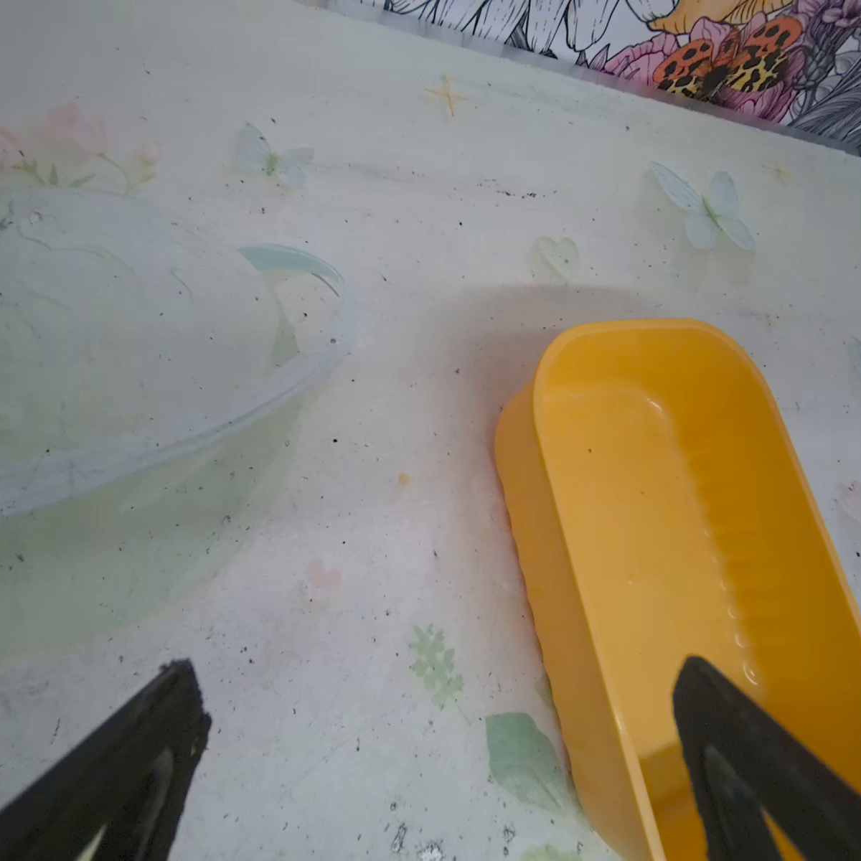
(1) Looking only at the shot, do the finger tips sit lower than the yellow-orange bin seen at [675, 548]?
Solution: yes
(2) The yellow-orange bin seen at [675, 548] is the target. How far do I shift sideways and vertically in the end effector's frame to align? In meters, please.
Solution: right by 0.152 m; down by 0.121 m
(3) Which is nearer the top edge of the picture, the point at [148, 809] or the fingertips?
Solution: the fingertips
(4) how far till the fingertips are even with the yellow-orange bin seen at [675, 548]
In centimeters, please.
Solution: 17.9 cm
